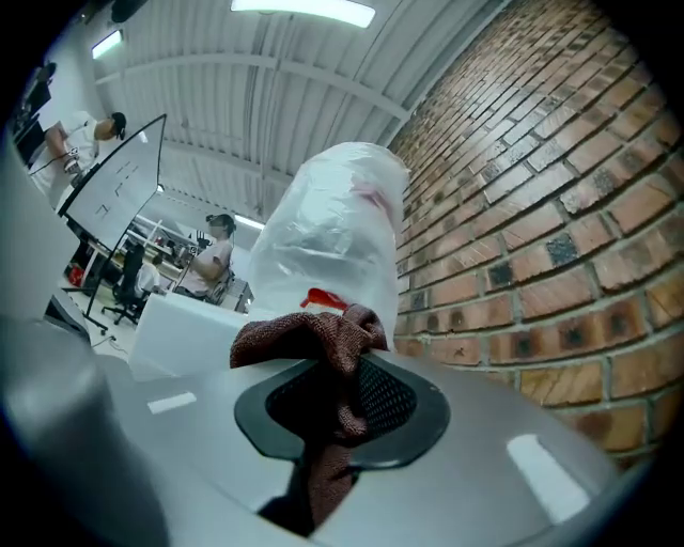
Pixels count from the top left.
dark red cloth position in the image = x=312, y=339
